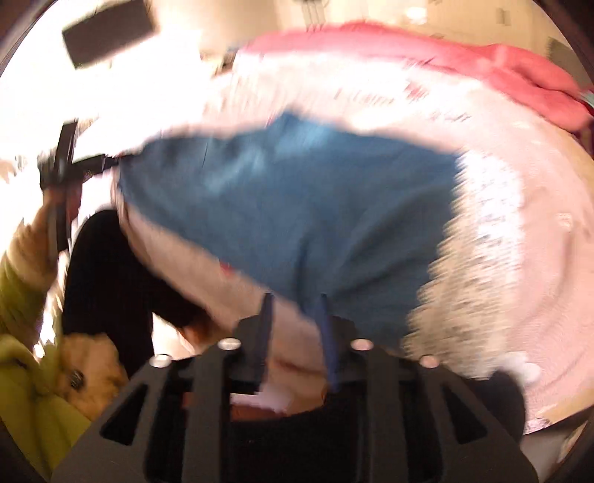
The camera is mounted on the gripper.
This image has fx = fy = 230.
For this image, determine the depth of the spot at (248, 233). In centimetres, please. Digits only. Answer: 19.2
Estimate the camera's range to the pants at (297, 207). In centimetres, please. Digits only. Answer: 19.1
Length of the straight line joining the spot at (477, 246) and the pants at (297, 207), in centimetres? Digits only. Answer: 15.3
What is the depth value of the spot at (252, 275), in centimetres? Digits only. Answer: 18.9
Range to the spot at (366, 123), in centimetres? Digits only. Answer: 27.9
Any idea how far the spot at (418, 245) is from the spot at (252, 275), in centimetres? Digits only. Answer: 13.4
Tell me by how much the spot at (286, 350) is farther from the camera than the spot at (418, 245). In centimetres, please. Digits only. Answer: 7.9
